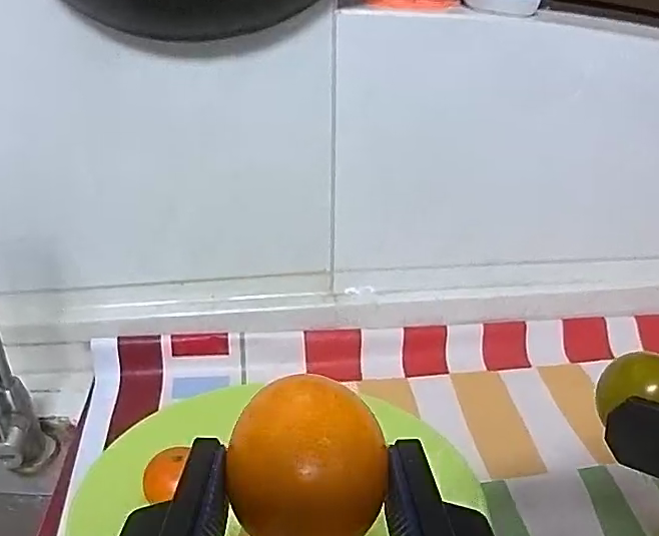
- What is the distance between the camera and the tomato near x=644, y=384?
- 14.9 centimeters
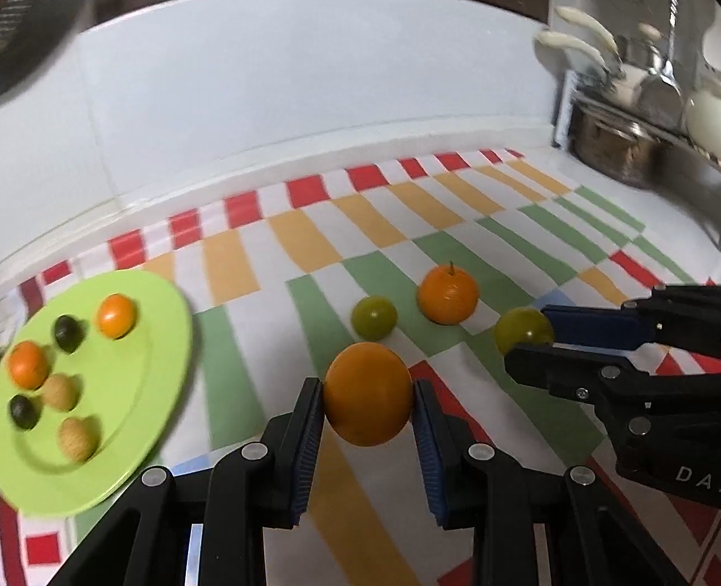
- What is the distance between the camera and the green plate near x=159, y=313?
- 22.2 centimeters
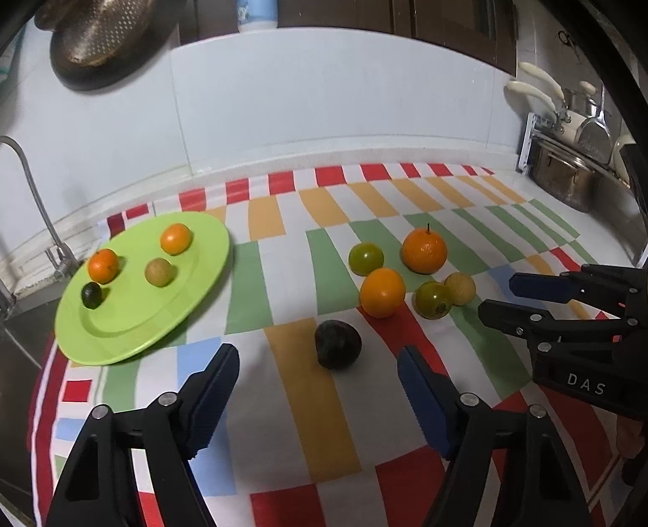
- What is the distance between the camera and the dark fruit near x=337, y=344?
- 14.3 centimeters
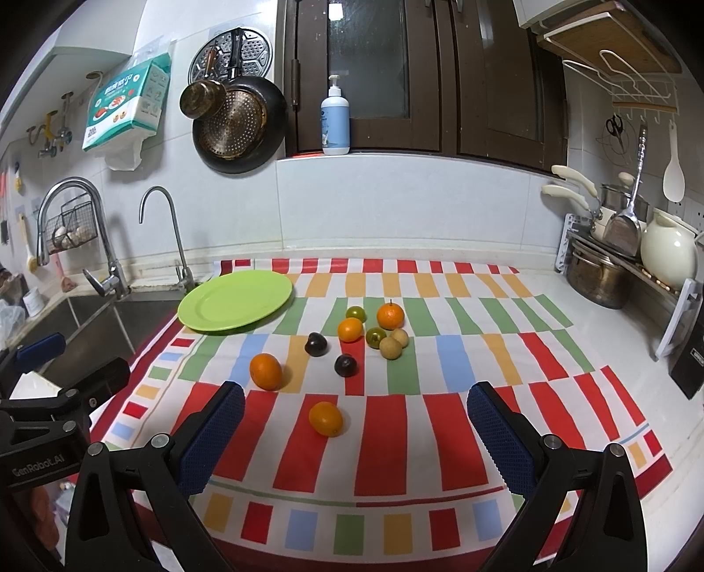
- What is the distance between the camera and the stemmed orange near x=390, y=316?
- 38.5 centimeters
